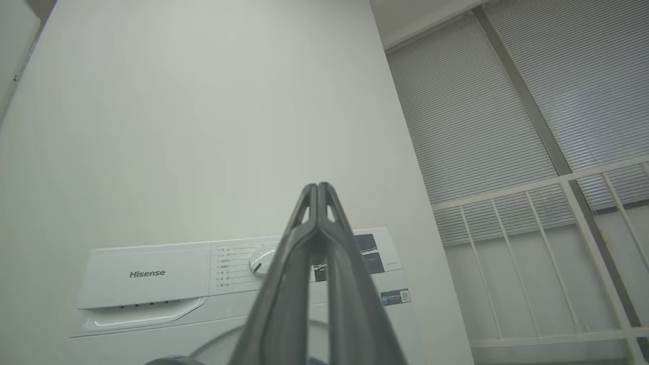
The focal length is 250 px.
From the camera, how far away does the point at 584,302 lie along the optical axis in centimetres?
130.9

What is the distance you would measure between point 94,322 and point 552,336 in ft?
6.86

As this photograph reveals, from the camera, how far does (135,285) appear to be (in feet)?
1.32

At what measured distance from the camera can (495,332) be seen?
4.977 ft

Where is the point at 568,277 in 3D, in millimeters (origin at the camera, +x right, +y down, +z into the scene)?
(1416, 590, 1364)

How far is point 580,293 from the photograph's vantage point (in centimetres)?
132.5

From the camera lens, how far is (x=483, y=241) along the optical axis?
63.75 inches

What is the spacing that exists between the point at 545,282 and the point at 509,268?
7.57 inches

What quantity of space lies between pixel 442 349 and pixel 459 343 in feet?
0.34

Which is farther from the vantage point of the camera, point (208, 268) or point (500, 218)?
point (500, 218)

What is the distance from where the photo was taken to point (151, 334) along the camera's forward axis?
38.3 cm

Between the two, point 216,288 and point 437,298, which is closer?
point 216,288

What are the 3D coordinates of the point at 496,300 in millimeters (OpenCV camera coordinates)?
(1102, 802, 1543)

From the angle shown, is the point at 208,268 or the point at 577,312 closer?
the point at 208,268

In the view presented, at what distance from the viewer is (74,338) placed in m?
0.35

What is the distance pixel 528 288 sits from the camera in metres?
1.46

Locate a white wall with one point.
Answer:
(203, 101)

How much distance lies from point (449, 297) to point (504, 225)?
30.28 inches
